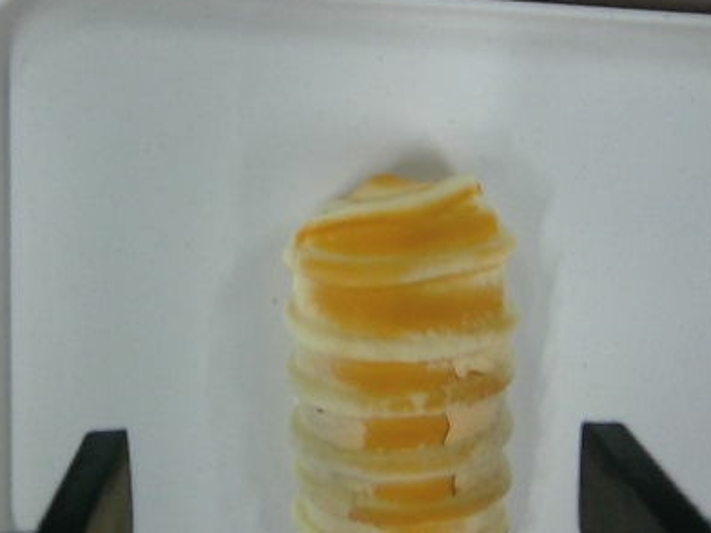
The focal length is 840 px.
Question: Is the plate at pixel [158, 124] inside 7 cm of the manipulator's finger tips? Answer yes or no.
Answer: No

